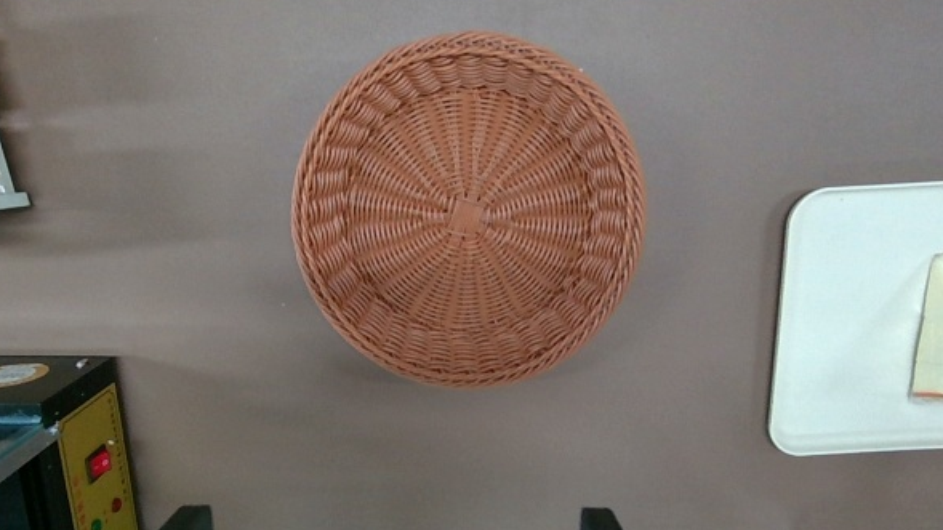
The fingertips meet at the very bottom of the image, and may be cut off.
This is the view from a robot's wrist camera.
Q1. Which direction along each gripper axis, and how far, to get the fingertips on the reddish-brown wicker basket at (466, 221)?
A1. 3.1 centimeters right, then 7.1 centimeters up, then 41.2 centimeters forward

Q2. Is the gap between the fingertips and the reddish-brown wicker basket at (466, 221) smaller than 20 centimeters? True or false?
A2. false

